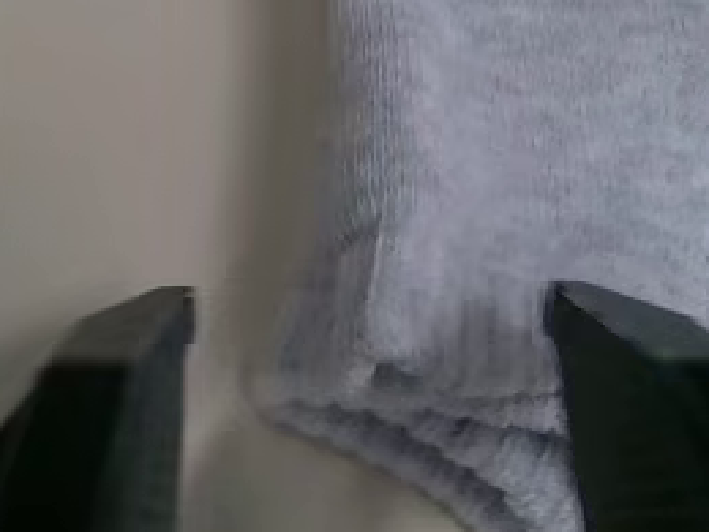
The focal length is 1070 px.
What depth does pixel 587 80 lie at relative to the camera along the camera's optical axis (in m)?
0.129

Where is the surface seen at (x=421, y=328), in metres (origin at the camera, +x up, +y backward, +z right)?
(-0.006, -0.109, 0.007)

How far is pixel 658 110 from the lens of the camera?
0.420 ft

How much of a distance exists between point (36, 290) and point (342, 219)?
0.137ft

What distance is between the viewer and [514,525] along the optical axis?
126 mm

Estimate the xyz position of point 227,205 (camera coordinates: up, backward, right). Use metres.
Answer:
(0.008, -0.137, -0.016)

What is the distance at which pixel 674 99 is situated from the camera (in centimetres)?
12.9

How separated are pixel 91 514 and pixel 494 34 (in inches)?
3.32

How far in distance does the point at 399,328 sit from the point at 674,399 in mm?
36

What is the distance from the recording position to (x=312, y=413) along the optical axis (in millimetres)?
127

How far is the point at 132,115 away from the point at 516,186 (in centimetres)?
5.3

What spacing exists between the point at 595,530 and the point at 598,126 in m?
0.055

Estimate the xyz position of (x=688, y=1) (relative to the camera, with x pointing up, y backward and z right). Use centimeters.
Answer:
(3.4, -13.7, 4.3)

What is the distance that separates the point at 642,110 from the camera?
128 mm

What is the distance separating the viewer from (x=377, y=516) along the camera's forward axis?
125mm

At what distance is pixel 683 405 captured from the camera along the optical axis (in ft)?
0.238

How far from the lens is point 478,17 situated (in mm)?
130

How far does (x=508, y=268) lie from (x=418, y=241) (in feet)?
0.033
